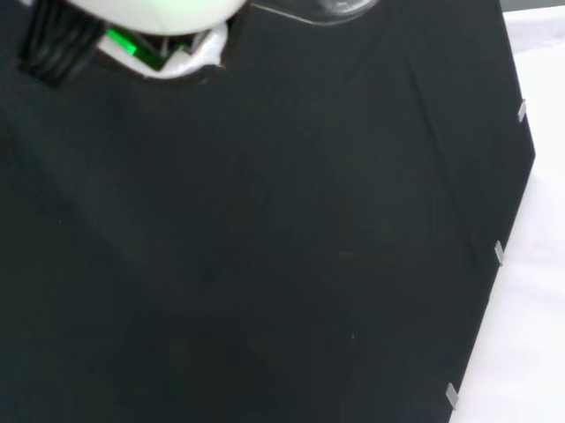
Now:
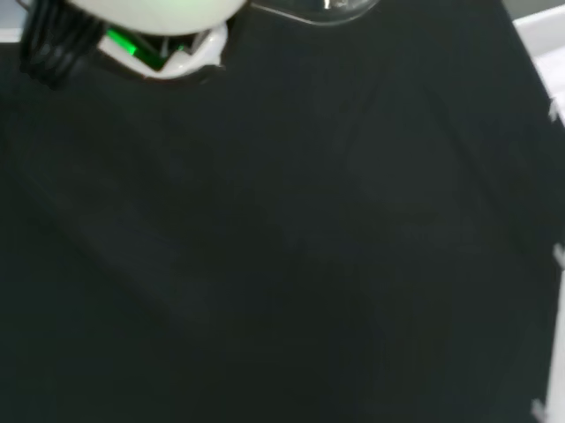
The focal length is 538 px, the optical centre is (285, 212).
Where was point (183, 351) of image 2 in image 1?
[129, 289]
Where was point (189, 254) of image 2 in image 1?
[151, 192]
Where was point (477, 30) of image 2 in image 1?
[470, 17]
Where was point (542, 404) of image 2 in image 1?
[456, 388]
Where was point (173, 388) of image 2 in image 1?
[114, 325]
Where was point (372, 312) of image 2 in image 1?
[321, 279]
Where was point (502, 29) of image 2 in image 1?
[493, 21]
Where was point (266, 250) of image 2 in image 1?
[229, 202]
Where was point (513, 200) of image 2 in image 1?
[469, 192]
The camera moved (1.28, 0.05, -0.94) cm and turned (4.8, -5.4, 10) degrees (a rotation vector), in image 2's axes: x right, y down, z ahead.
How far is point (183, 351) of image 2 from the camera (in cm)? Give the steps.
Match in image 1: (129, 289)
Lens distortion: small
Without the rotation = (129, 289) rotated by (-4.8, 5.4, -10) degrees = (200, 355)
Disparity in x = 200 − 183 = 17 px
Pixels from centre = 200 − 285 = -85 px
Depth = (focal length × move right − pixels from centre × move ahead) ÷ disparity = (538 × 1.28 − (-85) × (-0.94)) ÷ 17 = (688.64 − 79.9) ÷ 17 = 608.74 ÷ 17 = 35.8 cm
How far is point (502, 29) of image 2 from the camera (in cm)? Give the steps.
Match in image 1: (493, 21)
Lens distortion: small
Without the rotation = (493, 21) rotated by (-4.8, 5.4, -10) degrees = (513, 26)
Disparity in x = 513 − 502 = 11 px
Pixels from centre = 513 − 285 = 228 px
Depth = (focal length × move right − pixels from centre × move ahead) ÷ disparity = (538 × 1.28 − 228 × (-0.94)) ÷ 11 = (688.64 − (-214.32)) ÷ 11 = 902.96 ÷ 11 = 82.1 cm
